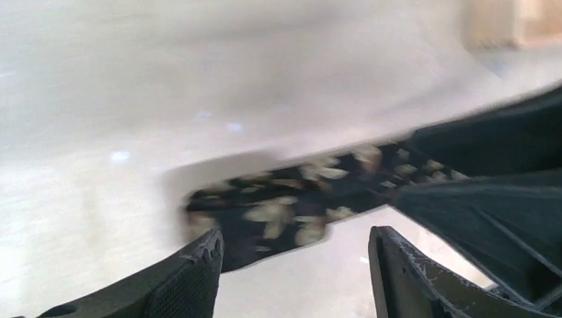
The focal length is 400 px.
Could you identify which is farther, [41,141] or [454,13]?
[454,13]

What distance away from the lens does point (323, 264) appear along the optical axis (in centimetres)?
31.9

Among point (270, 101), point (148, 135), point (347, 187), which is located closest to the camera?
point (148, 135)

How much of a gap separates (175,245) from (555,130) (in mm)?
236

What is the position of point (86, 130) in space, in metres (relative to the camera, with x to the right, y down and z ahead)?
(-0.108, -0.016, 0.233)

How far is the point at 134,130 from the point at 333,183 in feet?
0.456

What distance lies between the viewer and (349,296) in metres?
0.336

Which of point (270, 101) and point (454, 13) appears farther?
point (454, 13)

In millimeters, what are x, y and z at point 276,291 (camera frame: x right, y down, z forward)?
(-3, 102, 304)

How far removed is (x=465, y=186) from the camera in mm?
165

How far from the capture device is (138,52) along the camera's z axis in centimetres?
23.6

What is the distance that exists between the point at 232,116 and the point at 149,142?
5.4 centimetres

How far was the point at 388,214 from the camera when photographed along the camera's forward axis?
0.339 m

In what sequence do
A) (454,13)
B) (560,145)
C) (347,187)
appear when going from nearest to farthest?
(560,145) → (347,187) → (454,13)

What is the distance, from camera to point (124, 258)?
253mm

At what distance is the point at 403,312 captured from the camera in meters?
0.105

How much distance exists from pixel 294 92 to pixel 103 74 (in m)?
0.119

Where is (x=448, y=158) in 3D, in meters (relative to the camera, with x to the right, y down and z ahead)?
(0.098, 0.000, 0.223)

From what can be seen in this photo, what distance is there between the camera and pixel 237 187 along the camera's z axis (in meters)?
0.260

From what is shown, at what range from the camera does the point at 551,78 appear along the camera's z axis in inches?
15.92

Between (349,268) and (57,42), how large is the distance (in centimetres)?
25.8

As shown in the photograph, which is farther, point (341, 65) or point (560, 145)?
point (341, 65)

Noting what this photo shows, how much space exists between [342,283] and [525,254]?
0.185 m
